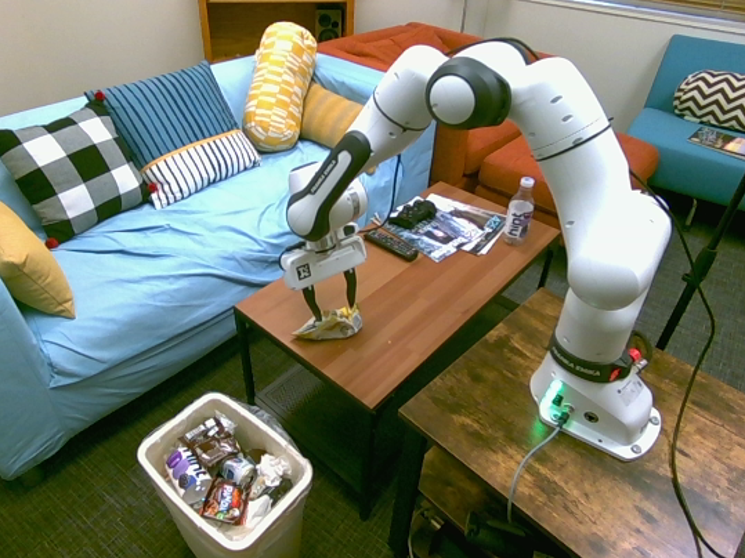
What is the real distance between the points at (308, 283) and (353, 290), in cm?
12.2
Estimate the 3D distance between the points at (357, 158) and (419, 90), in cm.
15.1
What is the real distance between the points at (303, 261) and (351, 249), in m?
0.124
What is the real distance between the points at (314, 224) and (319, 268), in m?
0.202
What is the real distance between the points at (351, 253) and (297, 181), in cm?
21.6
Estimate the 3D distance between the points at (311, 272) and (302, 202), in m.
0.220
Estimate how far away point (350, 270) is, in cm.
124.7
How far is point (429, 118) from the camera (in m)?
0.902
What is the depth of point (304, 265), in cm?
117.9
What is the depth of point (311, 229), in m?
1.023
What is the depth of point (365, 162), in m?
0.935
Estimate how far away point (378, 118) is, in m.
0.912
